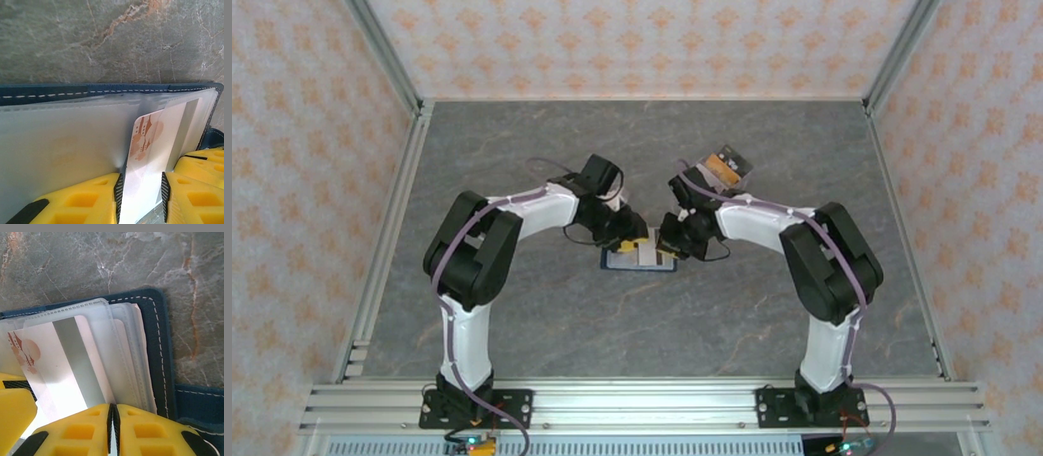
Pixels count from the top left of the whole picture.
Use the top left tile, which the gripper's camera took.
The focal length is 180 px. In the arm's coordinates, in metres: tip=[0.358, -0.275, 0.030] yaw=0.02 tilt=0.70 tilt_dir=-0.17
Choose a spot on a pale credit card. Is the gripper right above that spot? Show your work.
Pale credit card: at (148, 135)
Spot straight below the gripper: (130, 168)
Error right in the picture ≈ 0.014 m
Error up in the picture ≈ 0.016 m
Picture right, in the arm's axes = (cos(yaw), sin(yaw)) = (cos(0.02), sin(0.02)) = (1.000, 0.020)
Picture up, in the arm's axes = (-sin(yaw), cos(yaw)) = (-0.020, 1.000)
Move = error right × picture right + error up × picture up = 0.014 × (1.000, 0.020) + 0.016 × (-0.020, 1.000) = (0.014, 0.016) m
Target = tip + move = (0.358, -0.275) + (0.014, 0.016) = (0.372, -0.259) m
Distance to move = √(0.014² + 0.016²) = 0.021 m
Lined up (within 0.02 m)? 0.021 ≥ 0.02, so no
